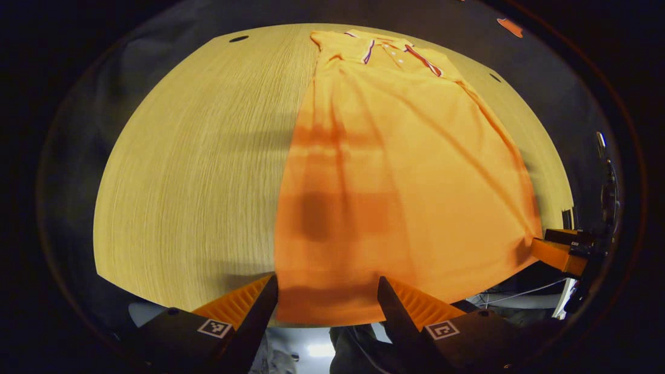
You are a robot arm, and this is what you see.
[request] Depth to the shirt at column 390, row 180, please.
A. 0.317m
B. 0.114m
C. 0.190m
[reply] C
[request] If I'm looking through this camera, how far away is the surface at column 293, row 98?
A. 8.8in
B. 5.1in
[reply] A
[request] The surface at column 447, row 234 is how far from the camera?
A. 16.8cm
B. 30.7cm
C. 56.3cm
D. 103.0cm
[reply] A
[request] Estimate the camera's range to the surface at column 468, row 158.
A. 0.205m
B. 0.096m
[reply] A
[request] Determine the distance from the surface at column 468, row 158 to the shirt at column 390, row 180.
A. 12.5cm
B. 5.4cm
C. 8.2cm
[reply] A
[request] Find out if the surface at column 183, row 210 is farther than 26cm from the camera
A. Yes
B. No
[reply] B
